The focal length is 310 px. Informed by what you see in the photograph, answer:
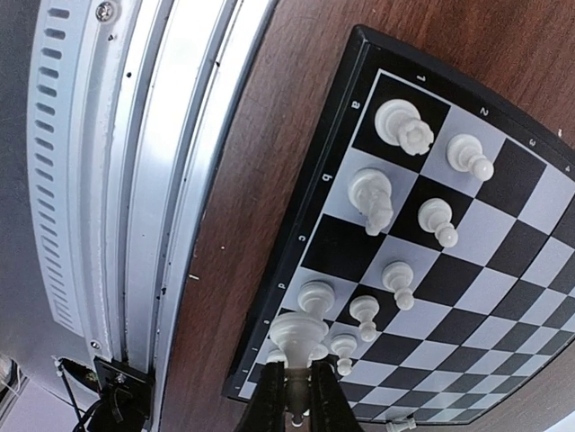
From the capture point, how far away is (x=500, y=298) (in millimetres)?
151

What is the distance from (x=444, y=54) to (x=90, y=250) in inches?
9.13

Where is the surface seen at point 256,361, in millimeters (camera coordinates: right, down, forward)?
(-25, 101, 192)

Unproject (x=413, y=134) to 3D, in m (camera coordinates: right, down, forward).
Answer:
(0.037, -0.024, 0.086)

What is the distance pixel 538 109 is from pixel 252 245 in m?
0.17

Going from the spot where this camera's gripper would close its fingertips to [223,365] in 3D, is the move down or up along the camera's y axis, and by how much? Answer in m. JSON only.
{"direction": "down", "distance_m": 0.072}

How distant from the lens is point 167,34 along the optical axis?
0.367ft

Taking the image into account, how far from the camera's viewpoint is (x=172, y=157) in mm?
141

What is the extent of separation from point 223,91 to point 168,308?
0.15 meters

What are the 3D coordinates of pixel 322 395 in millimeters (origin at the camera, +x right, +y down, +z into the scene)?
(8, 48, 71)

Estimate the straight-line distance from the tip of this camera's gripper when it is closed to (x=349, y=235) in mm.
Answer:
67

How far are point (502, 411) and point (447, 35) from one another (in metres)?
0.43

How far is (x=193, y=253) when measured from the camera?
0.17 m

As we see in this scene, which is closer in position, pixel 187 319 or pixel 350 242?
pixel 350 242

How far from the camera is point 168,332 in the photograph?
214mm

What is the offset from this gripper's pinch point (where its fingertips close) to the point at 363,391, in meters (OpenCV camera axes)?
(0.054, 0.085, 0.115)

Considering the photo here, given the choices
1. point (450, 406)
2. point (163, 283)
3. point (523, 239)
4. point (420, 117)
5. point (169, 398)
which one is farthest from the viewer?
point (169, 398)

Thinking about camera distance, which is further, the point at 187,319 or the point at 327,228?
the point at 187,319

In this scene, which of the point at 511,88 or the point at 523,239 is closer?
the point at 511,88

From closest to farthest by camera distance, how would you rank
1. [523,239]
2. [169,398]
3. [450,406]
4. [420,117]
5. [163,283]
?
[420,117]
[523,239]
[163,283]
[450,406]
[169,398]

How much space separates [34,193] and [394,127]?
0.22 metres

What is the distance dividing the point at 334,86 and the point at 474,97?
0.06 m

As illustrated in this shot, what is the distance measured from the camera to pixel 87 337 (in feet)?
0.77

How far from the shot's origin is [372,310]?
5.94 inches

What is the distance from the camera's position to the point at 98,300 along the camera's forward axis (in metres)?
0.20

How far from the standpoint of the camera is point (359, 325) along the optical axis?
154 millimetres

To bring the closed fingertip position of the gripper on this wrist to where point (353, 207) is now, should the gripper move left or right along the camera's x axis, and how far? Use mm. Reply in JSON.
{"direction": "right", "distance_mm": 25}
